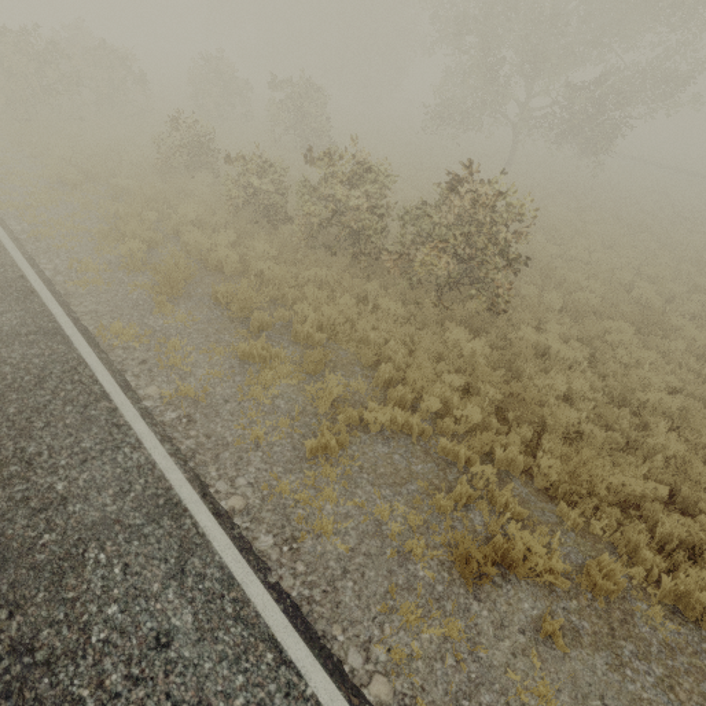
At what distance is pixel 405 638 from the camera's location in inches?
172

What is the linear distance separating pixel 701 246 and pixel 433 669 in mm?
19030

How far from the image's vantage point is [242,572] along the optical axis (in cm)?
447

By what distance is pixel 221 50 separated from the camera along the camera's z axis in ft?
75.6

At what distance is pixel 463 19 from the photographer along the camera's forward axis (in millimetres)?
19989

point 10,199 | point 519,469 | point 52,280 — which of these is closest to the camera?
point 519,469

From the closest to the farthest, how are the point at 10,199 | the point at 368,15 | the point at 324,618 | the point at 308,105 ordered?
the point at 324,618 → the point at 10,199 → the point at 308,105 → the point at 368,15

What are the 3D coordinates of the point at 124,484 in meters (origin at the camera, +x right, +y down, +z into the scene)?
(-2.56, 1.45, 5.03)

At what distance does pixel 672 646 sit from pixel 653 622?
230 mm

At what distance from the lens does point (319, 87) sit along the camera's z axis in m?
19.1

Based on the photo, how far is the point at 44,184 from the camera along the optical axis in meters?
12.8

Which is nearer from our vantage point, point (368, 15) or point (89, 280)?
point (89, 280)

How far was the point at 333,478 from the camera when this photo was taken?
5.73 m

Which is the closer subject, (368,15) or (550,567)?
(550,567)

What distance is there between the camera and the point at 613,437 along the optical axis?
281 inches

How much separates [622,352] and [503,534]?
5.59 metres

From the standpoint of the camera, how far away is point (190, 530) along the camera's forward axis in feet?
15.5

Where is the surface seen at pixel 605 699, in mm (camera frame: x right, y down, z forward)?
(2313, 3166, 4189)

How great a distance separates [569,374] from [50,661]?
8.15m

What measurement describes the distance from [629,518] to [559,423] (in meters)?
1.54

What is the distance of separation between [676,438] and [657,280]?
25.9 ft

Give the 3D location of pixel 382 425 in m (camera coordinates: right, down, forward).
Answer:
(0.45, 1.07, 6.68)

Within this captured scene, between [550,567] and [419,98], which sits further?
[419,98]
